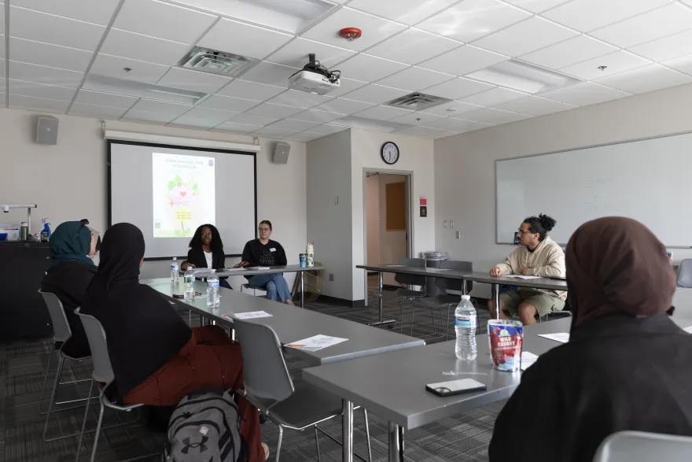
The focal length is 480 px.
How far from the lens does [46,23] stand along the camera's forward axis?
333 centimetres

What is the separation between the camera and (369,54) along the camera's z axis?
13.1ft

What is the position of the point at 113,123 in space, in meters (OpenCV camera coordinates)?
(-2.94, -1.36, 6.09)

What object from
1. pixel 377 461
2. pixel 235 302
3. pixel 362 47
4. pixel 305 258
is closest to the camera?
pixel 377 461

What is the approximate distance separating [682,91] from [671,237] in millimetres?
1475

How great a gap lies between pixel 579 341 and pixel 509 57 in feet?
12.2

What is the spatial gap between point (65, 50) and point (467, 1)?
3.09m

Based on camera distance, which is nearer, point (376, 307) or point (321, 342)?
point (321, 342)

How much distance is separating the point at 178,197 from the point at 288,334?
198 inches

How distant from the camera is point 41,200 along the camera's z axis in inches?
223

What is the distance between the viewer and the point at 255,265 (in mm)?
5832

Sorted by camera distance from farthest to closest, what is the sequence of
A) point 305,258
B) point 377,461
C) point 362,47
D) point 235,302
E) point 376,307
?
point 376,307, point 305,258, point 362,47, point 235,302, point 377,461

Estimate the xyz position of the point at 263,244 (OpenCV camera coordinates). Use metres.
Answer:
(-1.01, 0.17, 5.94)

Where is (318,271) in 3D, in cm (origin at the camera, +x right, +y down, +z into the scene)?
(-42, 62, 746)

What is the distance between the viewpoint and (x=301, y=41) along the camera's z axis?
145 inches

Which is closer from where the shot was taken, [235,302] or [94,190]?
[235,302]

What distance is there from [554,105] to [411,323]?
3.04 meters

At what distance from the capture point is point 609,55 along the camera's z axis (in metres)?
4.08

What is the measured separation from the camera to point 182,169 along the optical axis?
6.56 meters

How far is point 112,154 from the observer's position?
6043 millimetres

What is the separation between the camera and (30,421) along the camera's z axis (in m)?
2.83

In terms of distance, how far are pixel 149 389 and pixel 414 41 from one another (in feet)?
10.1

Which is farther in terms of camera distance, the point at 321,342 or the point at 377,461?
the point at 377,461
